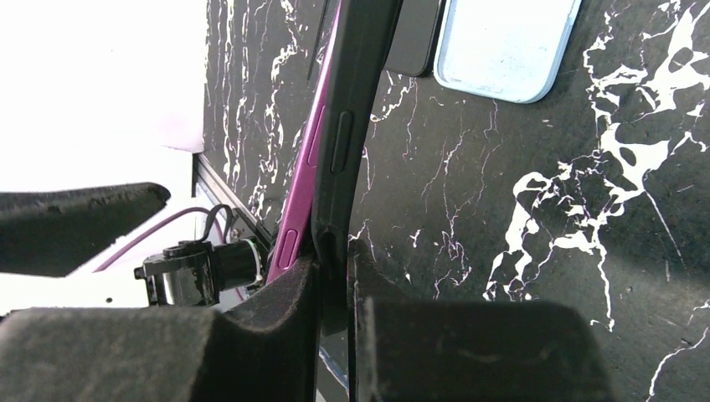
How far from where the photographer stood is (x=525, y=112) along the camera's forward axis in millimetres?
203

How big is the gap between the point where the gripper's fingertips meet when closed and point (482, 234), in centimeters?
12.4

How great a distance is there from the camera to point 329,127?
88mm

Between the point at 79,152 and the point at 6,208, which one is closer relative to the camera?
the point at 6,208

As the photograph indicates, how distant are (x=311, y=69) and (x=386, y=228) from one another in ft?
0.58

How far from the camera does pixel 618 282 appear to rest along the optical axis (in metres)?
0.18

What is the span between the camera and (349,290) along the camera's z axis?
0.09m

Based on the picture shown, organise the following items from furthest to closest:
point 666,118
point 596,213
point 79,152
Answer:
point 79,152 → point 596,213 → point 666,118

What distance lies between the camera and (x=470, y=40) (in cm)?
22.0

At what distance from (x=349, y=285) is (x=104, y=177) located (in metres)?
0.66

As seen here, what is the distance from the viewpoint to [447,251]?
0.26 m

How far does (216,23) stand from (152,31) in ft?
0.35

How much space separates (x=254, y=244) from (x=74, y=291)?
200 mm

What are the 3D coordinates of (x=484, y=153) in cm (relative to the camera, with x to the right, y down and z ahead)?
(8.0, -3.2, 22.7)

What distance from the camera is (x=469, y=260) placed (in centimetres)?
24.5

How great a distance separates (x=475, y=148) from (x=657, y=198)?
3.81 inches

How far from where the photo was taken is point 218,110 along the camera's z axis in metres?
0.58

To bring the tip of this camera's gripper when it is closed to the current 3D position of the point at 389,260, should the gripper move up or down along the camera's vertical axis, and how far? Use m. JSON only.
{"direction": "down", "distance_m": 0.030}

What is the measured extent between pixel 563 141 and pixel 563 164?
0.01 metres

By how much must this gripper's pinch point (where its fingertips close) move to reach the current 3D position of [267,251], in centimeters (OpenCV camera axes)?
(-11.1, 4.6, 34.3)

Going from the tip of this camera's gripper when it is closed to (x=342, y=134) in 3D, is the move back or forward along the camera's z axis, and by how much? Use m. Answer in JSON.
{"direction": "back", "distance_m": 0.060}

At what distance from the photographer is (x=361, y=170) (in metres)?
0.32

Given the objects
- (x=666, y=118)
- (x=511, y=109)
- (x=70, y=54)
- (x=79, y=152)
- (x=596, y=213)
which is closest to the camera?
(x=666, y=118)

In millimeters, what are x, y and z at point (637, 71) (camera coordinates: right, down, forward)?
(127, -60, 162)

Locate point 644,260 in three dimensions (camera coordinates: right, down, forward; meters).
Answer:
(0.136, 0.026, 0.169)

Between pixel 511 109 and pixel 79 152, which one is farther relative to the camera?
pixel 79 152
